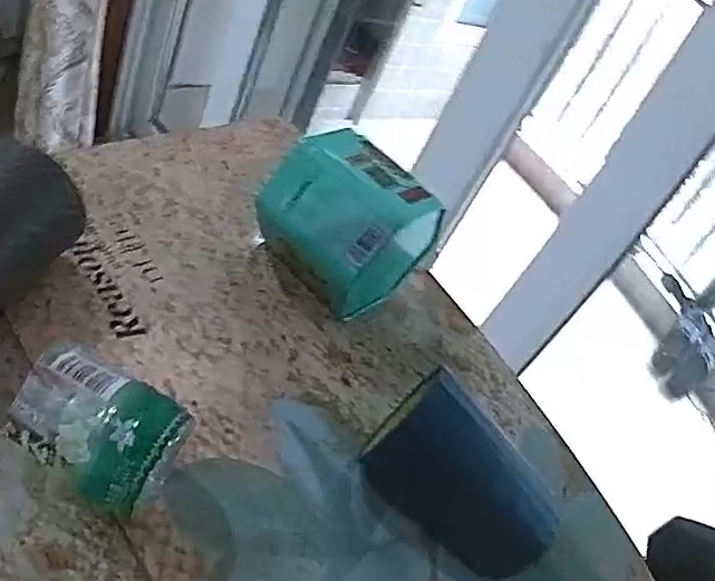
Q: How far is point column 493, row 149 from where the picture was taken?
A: By my estimate, point column 493, row 149 is 90.1 centimetres from the camera.
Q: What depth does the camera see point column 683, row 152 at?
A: By my estimate, point column 683, row 152 is 68.5 centimetres from the camera.
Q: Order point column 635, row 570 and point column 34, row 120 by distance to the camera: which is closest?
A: Of point column 635, row 570 and point column 34, row 120, the camera is closer to point column 635, row 570.
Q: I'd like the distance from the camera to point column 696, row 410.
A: The z-distance from the camera to point column 696, row 410 is 207.4 centimetres.
